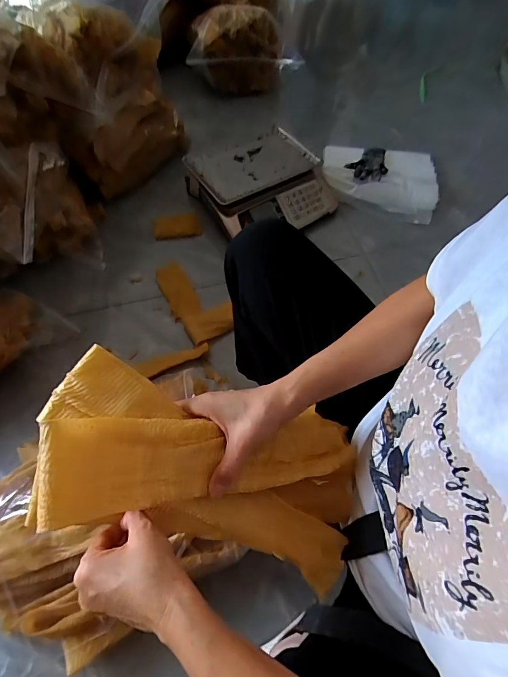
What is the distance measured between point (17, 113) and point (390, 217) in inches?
37.72

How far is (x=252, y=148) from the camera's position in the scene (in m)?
1.09

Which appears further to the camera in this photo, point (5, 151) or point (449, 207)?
point (449, 207)

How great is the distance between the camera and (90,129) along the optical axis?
3.138 feet

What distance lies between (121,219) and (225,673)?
3.476ft

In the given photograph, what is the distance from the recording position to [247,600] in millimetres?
619

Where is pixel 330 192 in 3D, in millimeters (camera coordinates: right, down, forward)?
(216, -409, 1053)

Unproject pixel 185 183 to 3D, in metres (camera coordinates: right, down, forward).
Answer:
(-0.207, -0.469, 1.130)

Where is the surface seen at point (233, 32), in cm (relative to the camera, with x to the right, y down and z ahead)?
(-6.7, -100.6, 124.1)

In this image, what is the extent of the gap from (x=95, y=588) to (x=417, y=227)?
3.520 feet

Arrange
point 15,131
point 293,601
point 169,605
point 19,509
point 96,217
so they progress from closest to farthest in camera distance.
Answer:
point 169,605
point 19,509
point 293,601
point 15,131
point 96,217

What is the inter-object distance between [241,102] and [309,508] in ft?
4.95

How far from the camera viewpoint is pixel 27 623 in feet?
1.75

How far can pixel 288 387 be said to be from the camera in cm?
36.3

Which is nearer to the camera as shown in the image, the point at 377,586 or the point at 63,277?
the point at 377,586

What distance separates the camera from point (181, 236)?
103.4 cm

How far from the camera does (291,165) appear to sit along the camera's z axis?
1.05 m

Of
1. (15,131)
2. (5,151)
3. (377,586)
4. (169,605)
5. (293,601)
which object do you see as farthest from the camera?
(15,131)

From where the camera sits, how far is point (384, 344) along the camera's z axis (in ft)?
1.24

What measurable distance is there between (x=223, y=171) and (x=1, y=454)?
2.771ft

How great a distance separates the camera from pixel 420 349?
284 mm

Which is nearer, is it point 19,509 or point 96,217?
point 19,509

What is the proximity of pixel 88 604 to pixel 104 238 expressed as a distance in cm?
92.5
